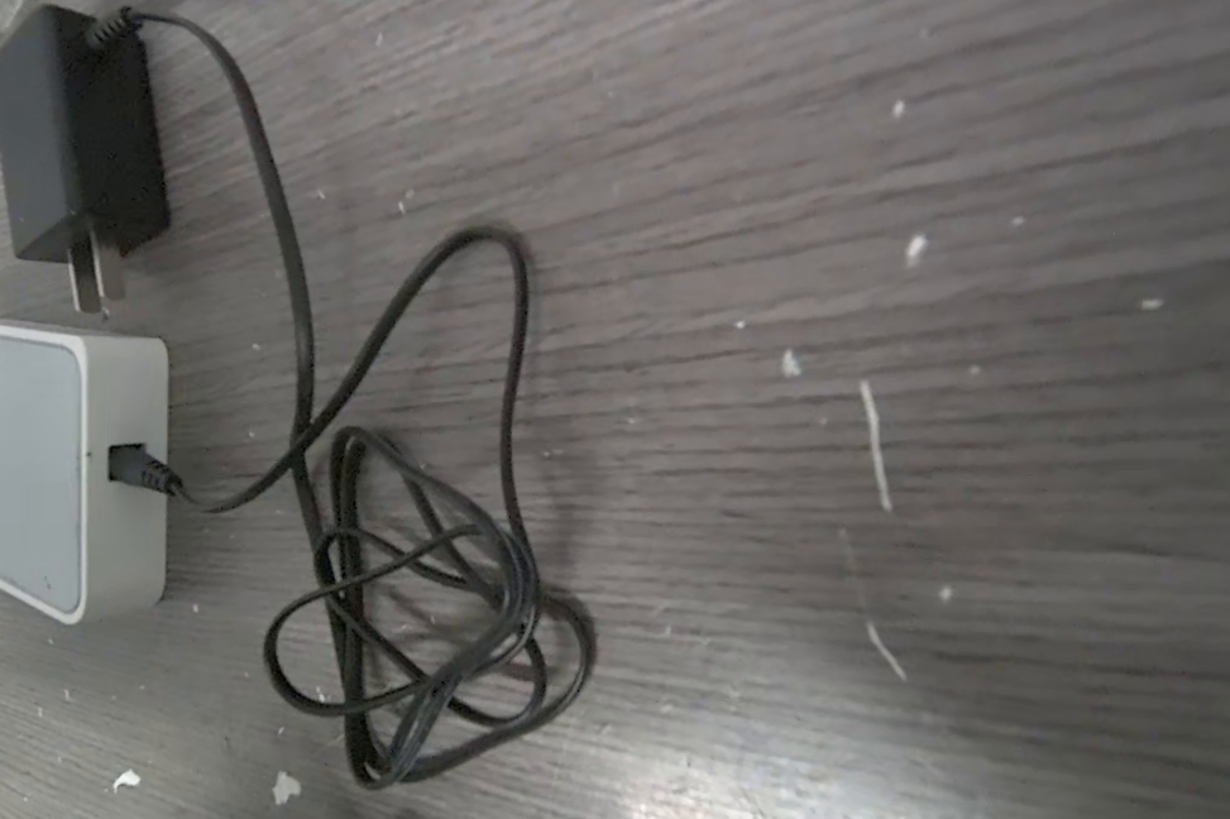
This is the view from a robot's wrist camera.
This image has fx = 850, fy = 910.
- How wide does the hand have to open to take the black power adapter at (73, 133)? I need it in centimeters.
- 4.0 centimeters
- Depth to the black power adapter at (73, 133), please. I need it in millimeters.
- 202 millimeters
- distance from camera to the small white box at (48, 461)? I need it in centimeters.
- 21.9 centimeters
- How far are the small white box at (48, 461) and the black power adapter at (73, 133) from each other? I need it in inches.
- 3.0 inches
